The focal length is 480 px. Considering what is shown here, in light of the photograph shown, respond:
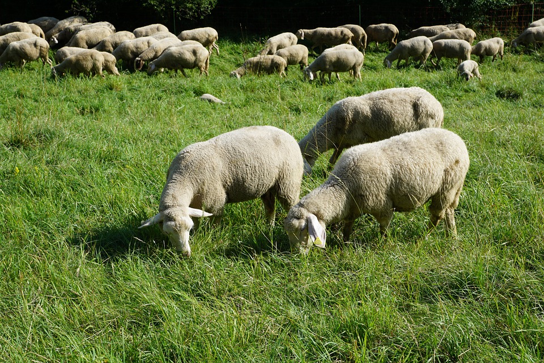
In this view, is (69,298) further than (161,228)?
No

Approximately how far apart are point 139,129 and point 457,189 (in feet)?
15.4

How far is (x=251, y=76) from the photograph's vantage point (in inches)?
452

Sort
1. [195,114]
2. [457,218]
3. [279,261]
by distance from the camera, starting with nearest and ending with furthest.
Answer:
[279,261], [457,218], [195,114]

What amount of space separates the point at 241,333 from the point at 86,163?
380cm

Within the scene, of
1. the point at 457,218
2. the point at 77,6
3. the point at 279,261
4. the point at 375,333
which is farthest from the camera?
the point at 77,6

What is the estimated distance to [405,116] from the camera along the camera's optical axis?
20.2 ft

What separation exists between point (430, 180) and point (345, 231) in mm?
864

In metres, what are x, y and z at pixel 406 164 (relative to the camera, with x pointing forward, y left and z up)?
(4.11, -1.15, 0.14)

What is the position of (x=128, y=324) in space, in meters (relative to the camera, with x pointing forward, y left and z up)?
(3.16, 0.94, -0.94)

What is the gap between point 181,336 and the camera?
116 inches

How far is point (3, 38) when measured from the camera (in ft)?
47.2

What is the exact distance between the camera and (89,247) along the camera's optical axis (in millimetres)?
4125

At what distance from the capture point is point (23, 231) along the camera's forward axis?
430 centimetres

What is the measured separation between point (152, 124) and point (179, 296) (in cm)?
467

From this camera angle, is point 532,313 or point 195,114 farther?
point 195,114

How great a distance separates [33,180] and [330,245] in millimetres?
3369

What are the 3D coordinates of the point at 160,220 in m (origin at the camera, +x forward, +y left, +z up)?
(4.06, 0.95, -0.33)

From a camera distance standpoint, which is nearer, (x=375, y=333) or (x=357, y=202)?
(x=375, y=333)

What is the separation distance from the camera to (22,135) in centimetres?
638

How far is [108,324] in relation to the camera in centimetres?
316

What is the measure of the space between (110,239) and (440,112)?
14.4ft

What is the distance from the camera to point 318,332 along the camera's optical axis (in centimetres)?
301
